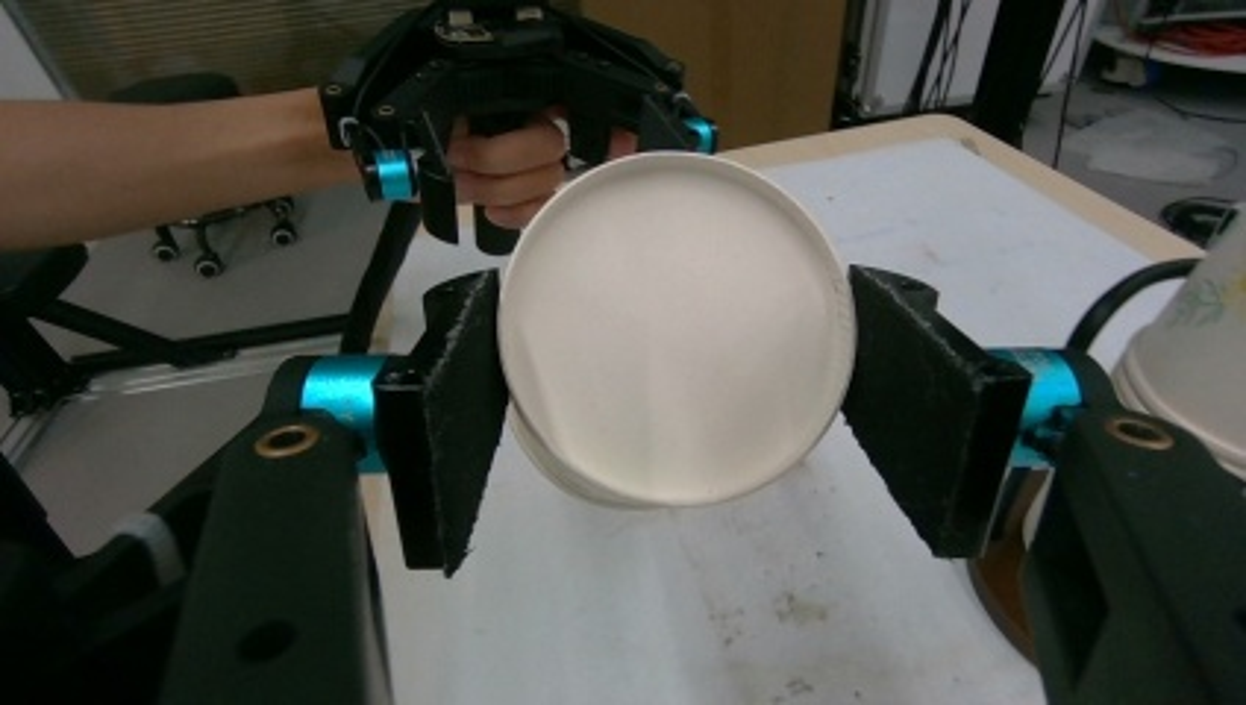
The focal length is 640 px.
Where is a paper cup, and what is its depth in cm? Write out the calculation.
Pixel: (677, 321)
Opposite edges: (501, 330), (853, 330)
Size in the image = 853 − 501 = 352 px
Physical size ≈ 5.4 cm
Depth = focal length × physical size / size in the image = 640 × 5.4 / 352 = 9.8 cm
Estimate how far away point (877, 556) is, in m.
0.277
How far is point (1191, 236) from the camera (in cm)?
151.0
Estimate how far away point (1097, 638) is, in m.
0.063
